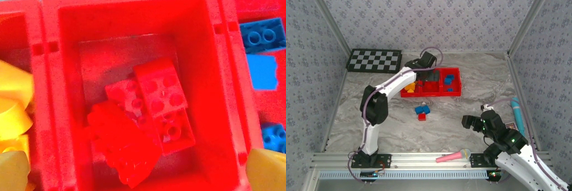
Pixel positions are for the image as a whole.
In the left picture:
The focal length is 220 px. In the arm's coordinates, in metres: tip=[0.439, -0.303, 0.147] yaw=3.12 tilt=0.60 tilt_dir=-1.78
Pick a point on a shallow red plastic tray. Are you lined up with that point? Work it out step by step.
Shallow red plastic tray: pixel (52, 114)
Spot straight below the gripper: (122, 139)
Offset right in the image ≈ -0.046 m
Offset up in the image ≈ 0.020 m
Image right, in the arm's axes = (cos(yaw), sin(yaw)) = (cos(3.12), sin(3.12)) = (-1.000, 0.022)
Image up, in the arm's axes = (-sin(yaw), cos(yaw)) = (-0.022, -1.000)
Move = offset right × image right + offset up × image up = -0.046 × (-1.000, 0.022) + 0.020 × (-0.022, -1.000) = (0.046, -0.021) m
Goal = tip + move = (0.439, -0.303) + (0.046, -0.021) = (0.485, -0.324) m
Distance to move = √(0.046² + (-0.021)²) = 0.051 m
Lined up (within 0.02 m)? 0.051 ≥ 0.02, so no
